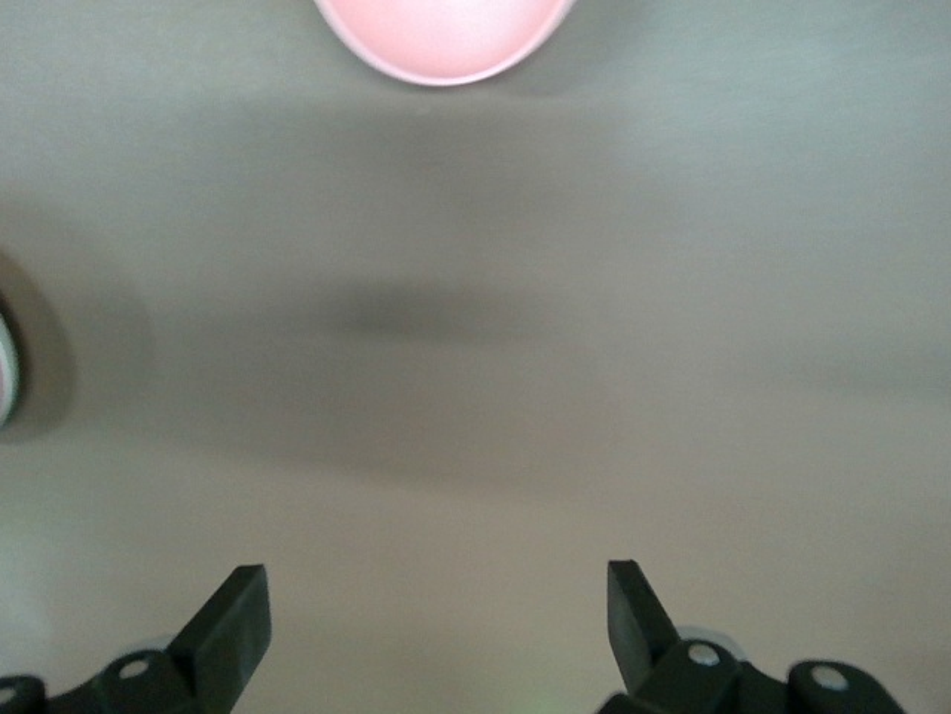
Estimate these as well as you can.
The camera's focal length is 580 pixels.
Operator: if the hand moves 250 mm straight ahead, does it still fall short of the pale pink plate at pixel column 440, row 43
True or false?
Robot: false
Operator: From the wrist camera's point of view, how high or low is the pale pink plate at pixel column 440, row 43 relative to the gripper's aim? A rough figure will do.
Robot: To bring the jaws onto the pale pink plate at pixel column 440, row 43 vertically in the wrist view, the gripper should travel 214 mm up.
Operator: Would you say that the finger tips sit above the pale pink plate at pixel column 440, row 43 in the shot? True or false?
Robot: False.
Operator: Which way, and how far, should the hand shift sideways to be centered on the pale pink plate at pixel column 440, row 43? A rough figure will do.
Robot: The side offset from the fingertips to the pale pink plate at pixel column 440, row 43 works out to 9 mm to the left.
